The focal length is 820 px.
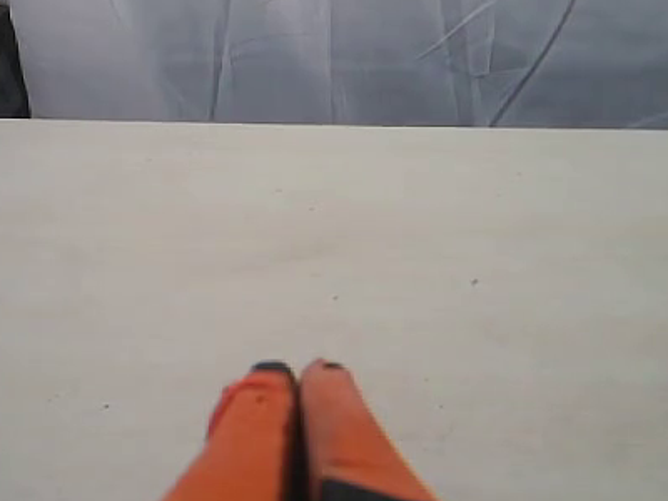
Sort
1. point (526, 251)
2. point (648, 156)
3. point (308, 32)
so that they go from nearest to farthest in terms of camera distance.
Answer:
1. point (526, 251)
2. point (648, 156)
3. point (308, 32)

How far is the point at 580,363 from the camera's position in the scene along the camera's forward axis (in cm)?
43.4

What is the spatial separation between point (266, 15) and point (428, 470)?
51.9cm

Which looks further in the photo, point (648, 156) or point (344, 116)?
point (344, 116)

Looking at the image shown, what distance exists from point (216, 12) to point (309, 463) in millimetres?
720

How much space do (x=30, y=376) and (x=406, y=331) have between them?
0.197 meters

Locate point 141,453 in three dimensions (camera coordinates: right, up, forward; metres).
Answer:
(-0.087, -0.091, 0.374)

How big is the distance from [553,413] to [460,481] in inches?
2.59

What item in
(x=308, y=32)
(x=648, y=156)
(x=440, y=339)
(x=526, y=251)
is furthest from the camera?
(x=308, y=32)

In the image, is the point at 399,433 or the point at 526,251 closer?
the point at 399,433

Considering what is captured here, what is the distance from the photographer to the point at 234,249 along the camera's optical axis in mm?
518

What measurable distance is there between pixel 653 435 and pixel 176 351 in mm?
235

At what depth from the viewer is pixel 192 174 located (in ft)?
1.986

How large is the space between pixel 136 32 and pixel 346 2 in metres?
0.204

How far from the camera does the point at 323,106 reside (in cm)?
81.4

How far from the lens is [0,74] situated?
95.8 centimetres

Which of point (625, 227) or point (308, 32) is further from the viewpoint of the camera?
point (308, 32)

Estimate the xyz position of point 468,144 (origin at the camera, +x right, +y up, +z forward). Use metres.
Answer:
(0.107, 0.084, 0.655)

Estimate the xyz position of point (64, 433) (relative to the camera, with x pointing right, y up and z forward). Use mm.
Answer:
(-125, -85, 384)

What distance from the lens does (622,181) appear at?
60.3cm

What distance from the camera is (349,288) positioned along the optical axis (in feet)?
1.592

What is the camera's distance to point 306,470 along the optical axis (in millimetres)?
103

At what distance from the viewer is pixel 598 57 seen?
782mm
